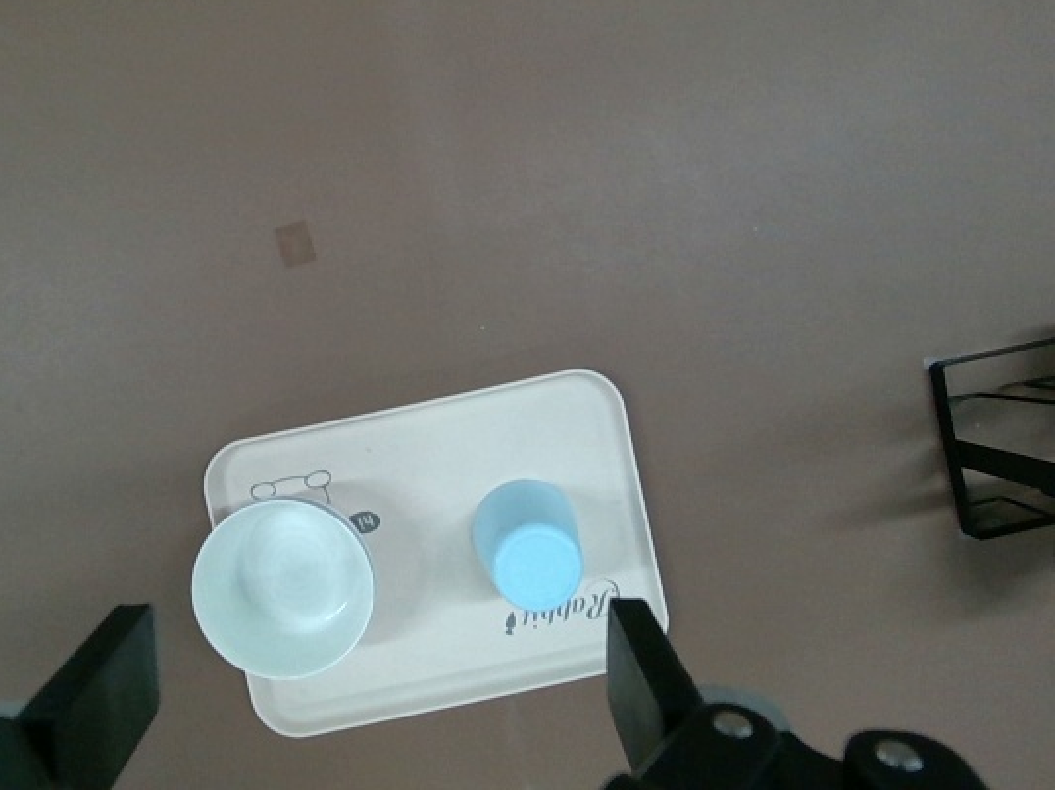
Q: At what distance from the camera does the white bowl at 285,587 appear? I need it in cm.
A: Approximately 53.3 centimetres.
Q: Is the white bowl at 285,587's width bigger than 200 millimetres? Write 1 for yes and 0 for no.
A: 0
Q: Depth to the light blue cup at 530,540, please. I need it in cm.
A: Approximately 46.2 centimetres.
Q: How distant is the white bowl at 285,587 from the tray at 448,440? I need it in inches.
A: Approximately 6.1 inches.
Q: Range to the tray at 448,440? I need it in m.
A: Approximately 0.547 metres.
